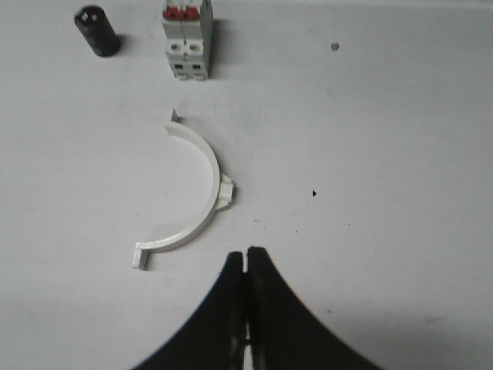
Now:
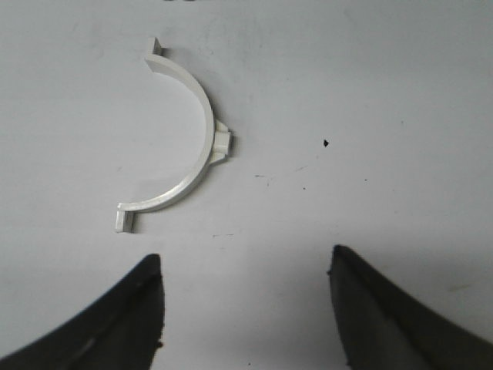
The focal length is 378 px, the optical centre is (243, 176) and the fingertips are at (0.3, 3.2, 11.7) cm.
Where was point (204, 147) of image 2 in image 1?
[210, 196]
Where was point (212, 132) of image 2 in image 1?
[218, 183]
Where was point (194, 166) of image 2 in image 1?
[202, 212]
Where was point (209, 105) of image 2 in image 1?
[216, 162]
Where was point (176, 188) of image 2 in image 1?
[186, 230]
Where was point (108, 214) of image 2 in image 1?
[125, 254]
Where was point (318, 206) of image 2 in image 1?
[308, 247]
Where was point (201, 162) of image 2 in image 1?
[208, 208]
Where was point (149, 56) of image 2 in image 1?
[168, 123]
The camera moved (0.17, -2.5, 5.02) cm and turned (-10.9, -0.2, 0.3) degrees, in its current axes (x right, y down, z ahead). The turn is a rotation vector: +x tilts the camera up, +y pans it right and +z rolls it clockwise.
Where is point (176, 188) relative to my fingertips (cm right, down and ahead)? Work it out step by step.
In image 1: (186, 230)
Lens distortion: small
With the camera's turn undone = (186, 230) rotated by (10.9, 0.2, -0.3) degrees = (188, 158)
Disparity in y = 158 - 188 = -30 px
Pixels from centre = 158 - 176 = -18 px
Depth = (focal length * move down - pixels from centre * move ahead) / disparity = (378 * (-2.5) - (-18) * 5.02) / (-30) = (-945 - (-90.36)) / (-30) = -854.64 / (-30) = 28.5 cm
Right of the camera = (x - centre x) * depth / focal length = (176 - 243) * 28.5 / 378 = -5.1 cm
Down from the camera = (y - centre y) * depth / focal length = (188 - 176) * 28.5 / 378 = 0.9 cm
Offset = (right, down, depth) - fingertips = (-5.1, 0.9, 28.5) - (0.3, 3.2, 11.7) = (-5.4, -2.3, 16.8) cm
Is that point where the fingertips would close? no
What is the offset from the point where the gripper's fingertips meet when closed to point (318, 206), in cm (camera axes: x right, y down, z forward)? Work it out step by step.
In image 1: (308, 247)
Lens distortion: small
With the camera's turn undone = (308, 247) rotated by (10.9, 0.2, -0.3) degrees = (308, 174)
Disparity in y = 174 - 206 = -32 px
Pixels from centre = 174 - 176 = -2 px
Depth = (focal length * move down - pixels from centre * move ahead) / disparity = (378 * (-2.5) - (-2) * 5.02) / (-32) = (-945 - (-10.04)) / (-32) = -934.96 / (-32) = 29.2 cm
Right of the camera = (x - centre x) * depth / focal length = (318 - 243) * 29.2 / 378 = 5.8 cm
Down from the camera = (y - centre y) * depth / focal length = (206 - 176) * 29.2 / 378 = 2.3 cm
Offset = (right, down, depth) - fingertips = (5.8, 2.3, 29.2) - (0.3, 3.2, 11.7) = (5.5, -0.9, 17.5) cm
Is that point where the fingertips would close? no
